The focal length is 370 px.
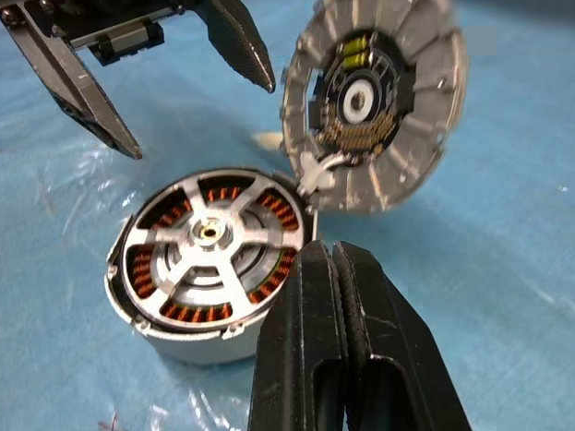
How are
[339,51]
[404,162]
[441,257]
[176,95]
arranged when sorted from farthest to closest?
[176,95] > [441,257] > [339,51] > [404,162]

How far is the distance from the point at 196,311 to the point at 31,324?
0.106m

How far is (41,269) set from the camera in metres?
0.207

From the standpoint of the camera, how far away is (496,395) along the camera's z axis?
0.450 ft

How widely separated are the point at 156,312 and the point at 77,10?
137 millimetres

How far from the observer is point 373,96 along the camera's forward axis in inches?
5.52

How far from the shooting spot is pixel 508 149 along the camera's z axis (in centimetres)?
22.3

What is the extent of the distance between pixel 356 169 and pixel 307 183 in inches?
1.06

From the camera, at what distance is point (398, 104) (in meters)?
0.129

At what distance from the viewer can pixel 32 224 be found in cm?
23.3

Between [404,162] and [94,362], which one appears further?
[94,362]

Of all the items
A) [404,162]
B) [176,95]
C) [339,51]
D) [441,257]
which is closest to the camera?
[404,162]

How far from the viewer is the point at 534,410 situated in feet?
0.434

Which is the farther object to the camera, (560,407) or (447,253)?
(447,253)

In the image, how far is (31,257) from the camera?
214 mm

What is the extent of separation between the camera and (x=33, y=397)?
0.519 feet

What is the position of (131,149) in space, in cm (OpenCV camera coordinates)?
(-6.0, -2.6, 13.9)

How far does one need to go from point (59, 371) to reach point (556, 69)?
1.242 feet

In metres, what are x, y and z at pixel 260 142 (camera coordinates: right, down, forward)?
(-0.019, -0.051, 0.258)

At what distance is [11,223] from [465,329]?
27.5cm

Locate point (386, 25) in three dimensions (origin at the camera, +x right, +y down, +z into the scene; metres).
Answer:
(0.035, -0.068, 0.129)

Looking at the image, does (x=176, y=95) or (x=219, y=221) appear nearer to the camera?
(x=219, y=221)

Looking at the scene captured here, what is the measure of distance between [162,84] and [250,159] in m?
0.155
